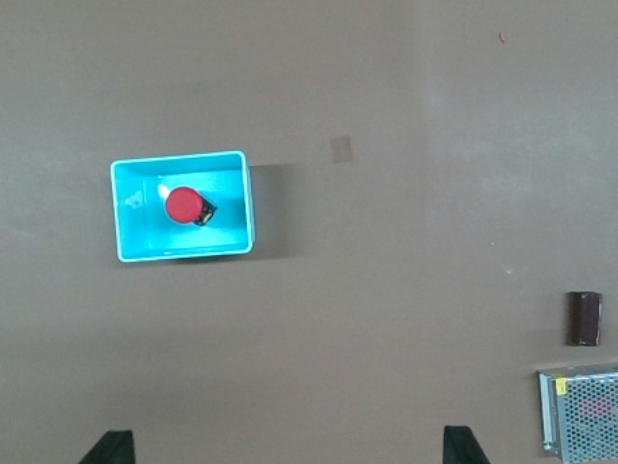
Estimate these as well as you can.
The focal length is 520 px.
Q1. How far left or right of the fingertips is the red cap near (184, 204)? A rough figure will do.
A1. Left: 14 centimetres

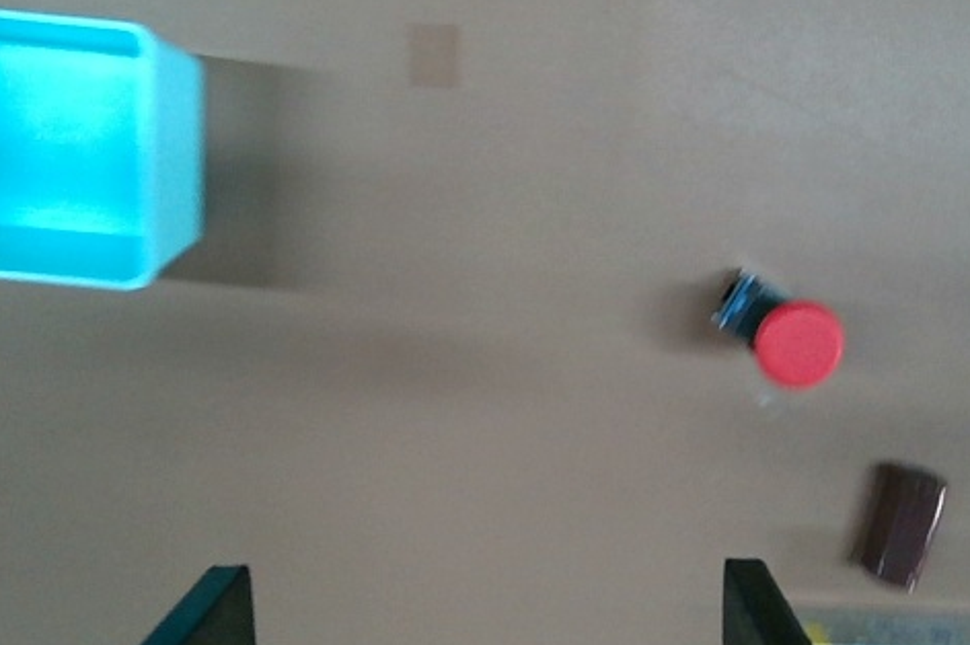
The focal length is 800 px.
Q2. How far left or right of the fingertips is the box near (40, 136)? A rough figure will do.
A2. Left: 23 centimetres

